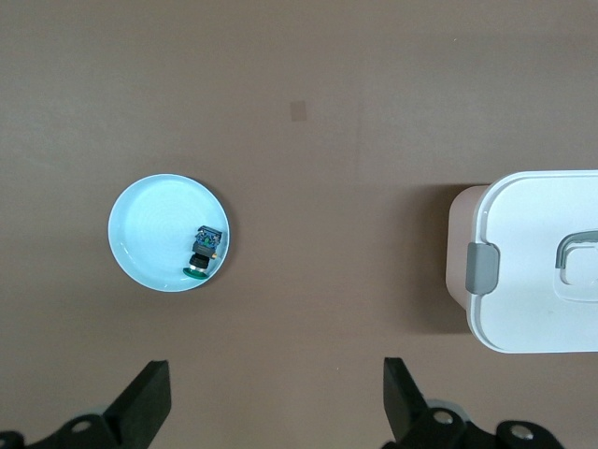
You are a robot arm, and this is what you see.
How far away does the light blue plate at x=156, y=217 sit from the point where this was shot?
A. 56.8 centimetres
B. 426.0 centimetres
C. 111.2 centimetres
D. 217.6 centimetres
A
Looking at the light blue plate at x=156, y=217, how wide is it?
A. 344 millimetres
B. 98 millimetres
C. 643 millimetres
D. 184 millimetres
D
